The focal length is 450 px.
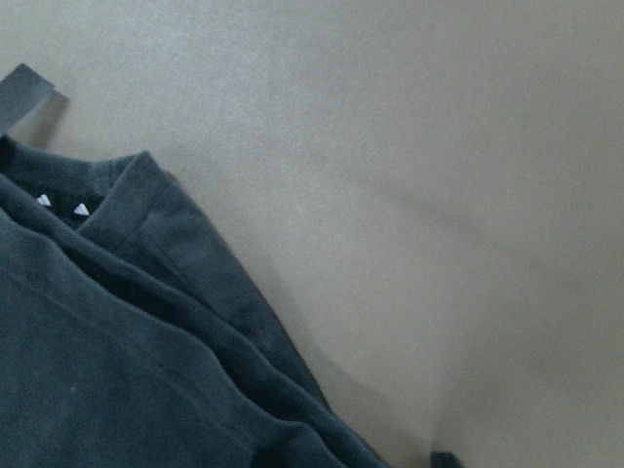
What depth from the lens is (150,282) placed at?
0.503 feet

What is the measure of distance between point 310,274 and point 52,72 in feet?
0.448

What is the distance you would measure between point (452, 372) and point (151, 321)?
0.331ft

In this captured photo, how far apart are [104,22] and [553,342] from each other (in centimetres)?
20.5

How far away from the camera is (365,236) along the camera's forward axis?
15.5 cm

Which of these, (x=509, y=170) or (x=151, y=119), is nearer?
(x=509, y=170)

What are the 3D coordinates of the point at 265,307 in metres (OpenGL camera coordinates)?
(-0.016, -0.026, -0.153)

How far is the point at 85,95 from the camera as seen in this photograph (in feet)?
0.594

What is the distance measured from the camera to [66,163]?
0.557ft

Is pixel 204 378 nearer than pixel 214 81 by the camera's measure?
Yes

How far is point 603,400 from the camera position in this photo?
137 millimetres

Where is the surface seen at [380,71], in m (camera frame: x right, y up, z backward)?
(0.024, 0.058, -0.162)

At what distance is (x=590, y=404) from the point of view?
0.452 feet

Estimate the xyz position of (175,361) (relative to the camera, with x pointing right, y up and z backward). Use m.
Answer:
(-0.046, -0.043, -0.151)

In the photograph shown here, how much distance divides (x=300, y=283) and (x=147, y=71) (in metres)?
0.103

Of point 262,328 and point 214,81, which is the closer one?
point 262,328

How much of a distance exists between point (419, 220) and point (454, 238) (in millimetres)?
13

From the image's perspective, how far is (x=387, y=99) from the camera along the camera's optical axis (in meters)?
0.160

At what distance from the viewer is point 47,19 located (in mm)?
189

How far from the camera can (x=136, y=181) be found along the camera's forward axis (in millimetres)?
156

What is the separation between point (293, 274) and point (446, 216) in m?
0.056
